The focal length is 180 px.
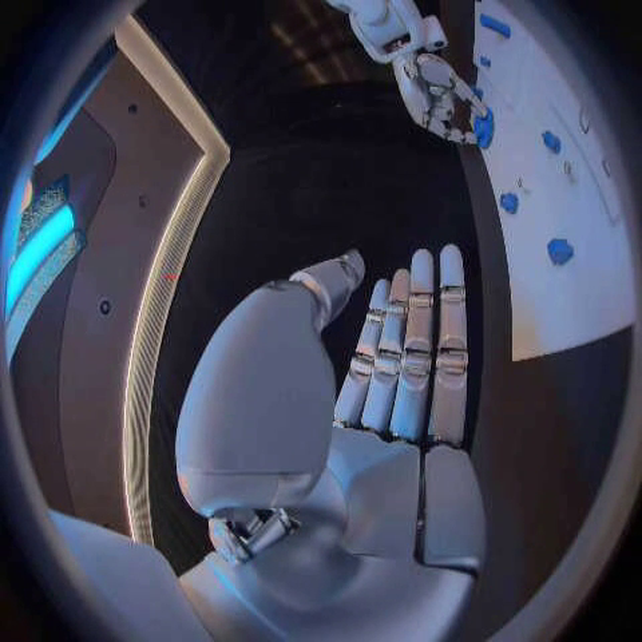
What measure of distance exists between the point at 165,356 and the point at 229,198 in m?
1.01

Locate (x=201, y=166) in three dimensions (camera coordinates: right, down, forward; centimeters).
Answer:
(-107.5, -108.6, 114.0)

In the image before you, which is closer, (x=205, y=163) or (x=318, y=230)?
(x=318, y=230)

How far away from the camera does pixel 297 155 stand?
1001 mm

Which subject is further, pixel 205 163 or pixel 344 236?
pixel 205 163

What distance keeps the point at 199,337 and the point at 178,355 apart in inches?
8.94

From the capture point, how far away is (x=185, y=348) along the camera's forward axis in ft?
2.92

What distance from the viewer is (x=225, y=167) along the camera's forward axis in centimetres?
130.2

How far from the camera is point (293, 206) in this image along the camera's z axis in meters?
0.90

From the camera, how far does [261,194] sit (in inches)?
39.66

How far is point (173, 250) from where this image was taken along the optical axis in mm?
1016

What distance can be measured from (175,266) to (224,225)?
17.98 inches

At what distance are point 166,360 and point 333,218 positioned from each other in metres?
1.25

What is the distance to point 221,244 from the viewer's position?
100.3cm

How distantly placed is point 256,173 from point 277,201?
408 millimetres

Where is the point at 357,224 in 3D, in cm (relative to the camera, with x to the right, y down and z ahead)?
(14.7, -33.9, 73.7)

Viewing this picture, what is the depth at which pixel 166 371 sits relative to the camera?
2.933ft

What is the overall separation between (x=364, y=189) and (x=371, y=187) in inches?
1.31

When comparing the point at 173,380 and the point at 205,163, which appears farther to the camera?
the point at 205,163

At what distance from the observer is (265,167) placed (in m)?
1.08

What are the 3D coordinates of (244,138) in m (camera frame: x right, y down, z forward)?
(-0.764, -1.400, 1.287)
